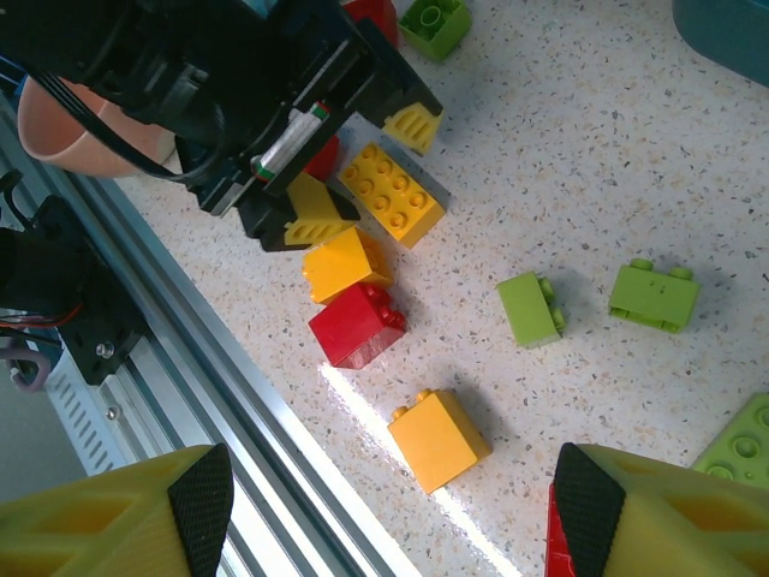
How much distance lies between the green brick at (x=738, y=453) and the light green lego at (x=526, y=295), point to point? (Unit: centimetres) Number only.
10.7
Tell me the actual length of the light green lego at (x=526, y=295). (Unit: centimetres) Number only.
3.4
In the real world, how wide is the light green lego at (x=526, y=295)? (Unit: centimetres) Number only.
2.0
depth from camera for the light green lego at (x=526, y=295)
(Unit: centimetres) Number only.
22.3
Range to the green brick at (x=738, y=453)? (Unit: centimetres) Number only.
19.3
